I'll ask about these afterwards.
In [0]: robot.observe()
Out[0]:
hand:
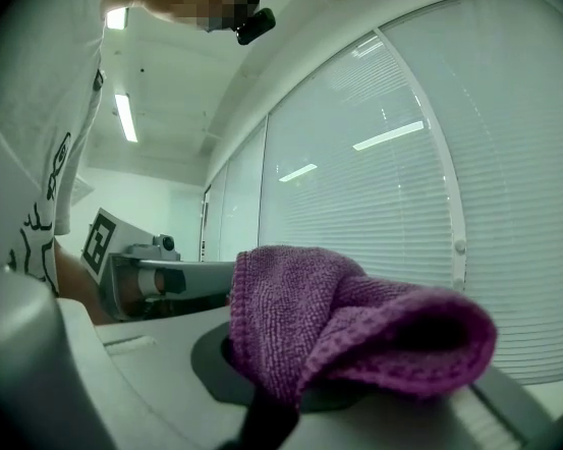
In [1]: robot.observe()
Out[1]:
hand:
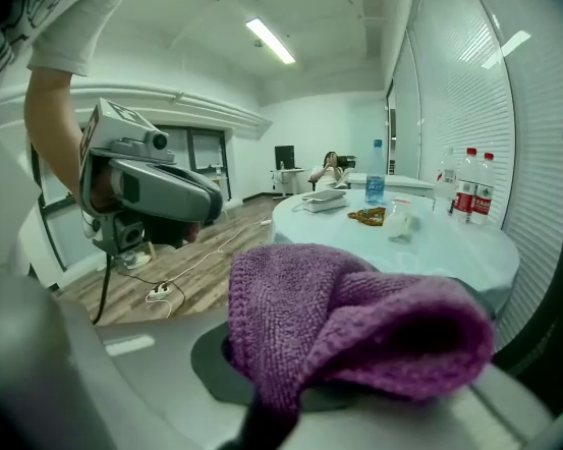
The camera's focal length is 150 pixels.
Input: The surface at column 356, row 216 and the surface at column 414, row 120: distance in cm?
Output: Around 169.0 centimetres, point to point.
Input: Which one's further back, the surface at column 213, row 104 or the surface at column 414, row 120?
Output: The surface at column 213, row 104, it's more distant.
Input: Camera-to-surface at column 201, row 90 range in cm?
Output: The surface at column 201, row 90 sits about 204.6 centimetres away.
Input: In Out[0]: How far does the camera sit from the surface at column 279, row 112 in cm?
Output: Roughly 113.4 centimetres.
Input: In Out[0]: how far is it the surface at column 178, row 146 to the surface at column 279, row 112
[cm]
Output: roughly 341.0 centimetres
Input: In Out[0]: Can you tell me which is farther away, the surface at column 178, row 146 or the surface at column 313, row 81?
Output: The surface at column 178, row 146 sits farther back.
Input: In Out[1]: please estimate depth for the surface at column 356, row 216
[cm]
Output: I'd estimate 37.0 centimetres.
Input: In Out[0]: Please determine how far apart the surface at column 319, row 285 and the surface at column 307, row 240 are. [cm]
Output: 70.9 centimetres or so.
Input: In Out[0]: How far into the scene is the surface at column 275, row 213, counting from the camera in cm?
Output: Looks like 102.4 centimetres.
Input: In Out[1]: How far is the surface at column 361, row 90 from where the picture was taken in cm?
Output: Somewhere near 228.3 centimetres.
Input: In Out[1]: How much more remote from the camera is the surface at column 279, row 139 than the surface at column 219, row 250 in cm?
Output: Looks like 178.6 centimetres.
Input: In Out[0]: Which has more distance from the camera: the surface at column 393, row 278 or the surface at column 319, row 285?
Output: the surface at column 393, row 278
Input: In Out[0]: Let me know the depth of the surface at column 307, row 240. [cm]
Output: Depth: 76.8 centimetres.
